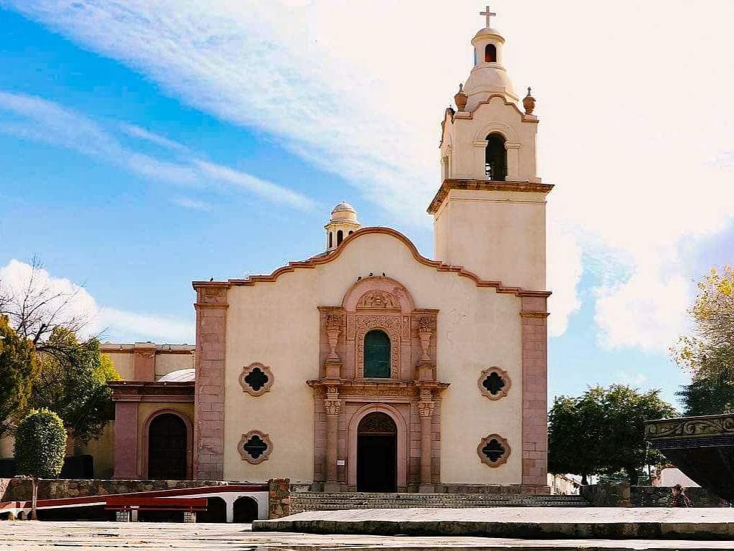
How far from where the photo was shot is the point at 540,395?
108 feet

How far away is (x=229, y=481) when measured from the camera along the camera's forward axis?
31141 millimetres

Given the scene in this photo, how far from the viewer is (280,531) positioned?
34.5ft

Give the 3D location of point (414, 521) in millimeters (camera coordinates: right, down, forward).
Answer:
(370, 1912, 8492)

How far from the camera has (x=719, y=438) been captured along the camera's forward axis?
12.1m

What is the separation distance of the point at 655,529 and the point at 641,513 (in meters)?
0.96

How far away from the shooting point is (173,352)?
51.7 m

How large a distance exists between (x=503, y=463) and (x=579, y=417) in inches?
461

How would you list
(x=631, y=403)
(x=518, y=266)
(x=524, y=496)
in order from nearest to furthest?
(x=524, y=496), (x=518, y=266), (x=631, y=403)

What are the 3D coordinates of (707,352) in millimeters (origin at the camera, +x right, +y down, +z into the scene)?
(12163, 2750, 39031)

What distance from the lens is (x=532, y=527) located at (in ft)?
25.5

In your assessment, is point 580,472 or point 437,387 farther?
point 580,472

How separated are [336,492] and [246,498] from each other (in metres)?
5.23

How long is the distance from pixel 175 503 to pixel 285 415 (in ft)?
29.6

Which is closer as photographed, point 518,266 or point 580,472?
point 518,266

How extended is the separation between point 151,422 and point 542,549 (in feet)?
92.4

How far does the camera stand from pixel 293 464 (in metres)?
32.0

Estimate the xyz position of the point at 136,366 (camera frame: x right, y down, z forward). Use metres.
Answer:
(-10.76, 4.27, 51.06)

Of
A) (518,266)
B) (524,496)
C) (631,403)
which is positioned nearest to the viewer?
(524,496)

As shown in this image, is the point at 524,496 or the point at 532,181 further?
the point at 532,181

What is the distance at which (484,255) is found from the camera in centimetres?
3659

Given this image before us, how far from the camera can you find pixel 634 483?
4381 cm

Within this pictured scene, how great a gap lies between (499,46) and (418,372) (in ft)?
44.9
